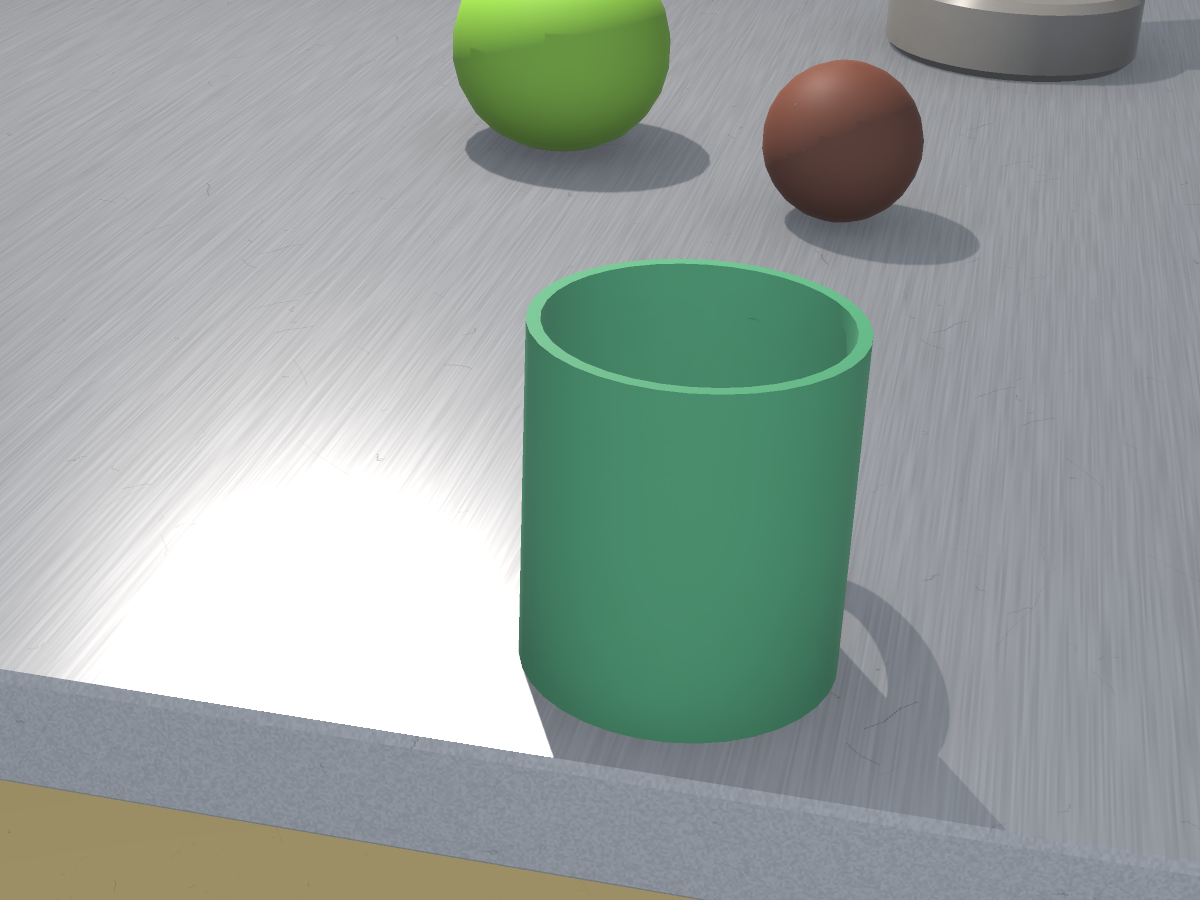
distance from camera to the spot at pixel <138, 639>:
17.1 inches
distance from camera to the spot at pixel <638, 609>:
15.5 inches
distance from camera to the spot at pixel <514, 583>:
18.2 inches
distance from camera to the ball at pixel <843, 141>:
26.0 inches
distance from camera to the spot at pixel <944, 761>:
15.9 inches
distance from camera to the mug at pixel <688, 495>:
14.9 inches
